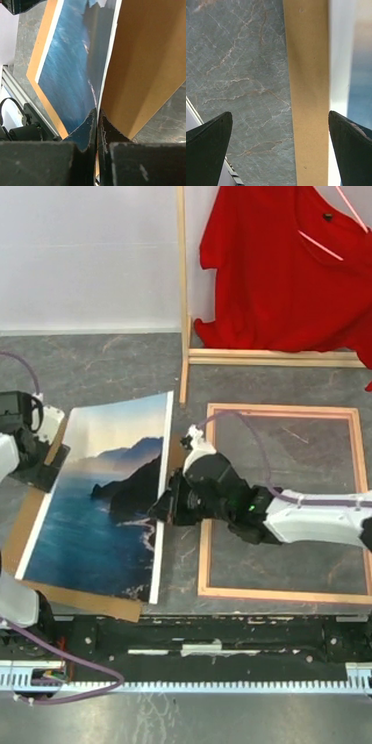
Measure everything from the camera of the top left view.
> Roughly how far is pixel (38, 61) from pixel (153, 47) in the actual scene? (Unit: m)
~0.276 m
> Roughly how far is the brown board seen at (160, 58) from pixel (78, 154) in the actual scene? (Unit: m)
~0.171 m
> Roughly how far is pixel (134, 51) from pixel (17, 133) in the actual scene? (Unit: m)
~0.291 m
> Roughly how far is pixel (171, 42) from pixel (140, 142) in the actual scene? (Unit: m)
~0.125 m
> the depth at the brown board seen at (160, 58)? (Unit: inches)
~7.2 in
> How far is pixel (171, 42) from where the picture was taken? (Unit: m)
~0.173 m
